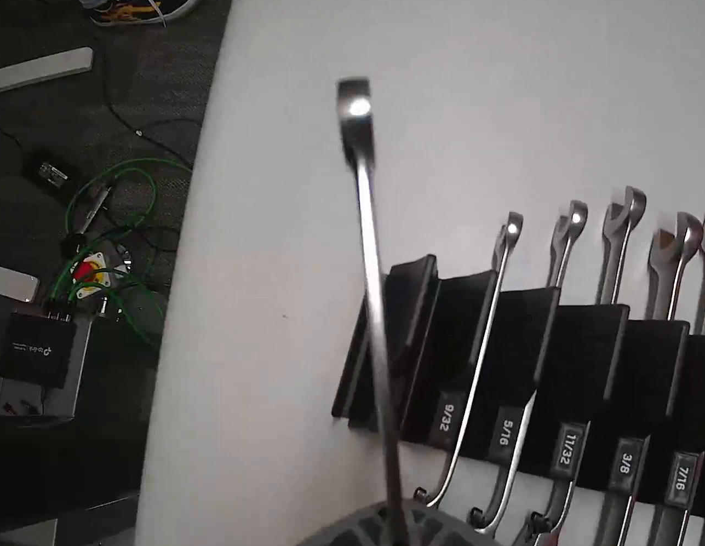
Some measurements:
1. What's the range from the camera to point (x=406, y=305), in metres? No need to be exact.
It's about 0.17 metres away.
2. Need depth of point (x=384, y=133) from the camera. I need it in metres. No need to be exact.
It's 0.21 metres away.
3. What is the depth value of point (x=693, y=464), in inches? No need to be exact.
About 5 inches.
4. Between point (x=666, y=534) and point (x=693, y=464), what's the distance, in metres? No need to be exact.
About 0.03 metres, straight-line.
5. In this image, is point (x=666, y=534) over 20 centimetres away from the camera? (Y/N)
N
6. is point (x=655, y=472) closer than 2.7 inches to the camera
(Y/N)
N
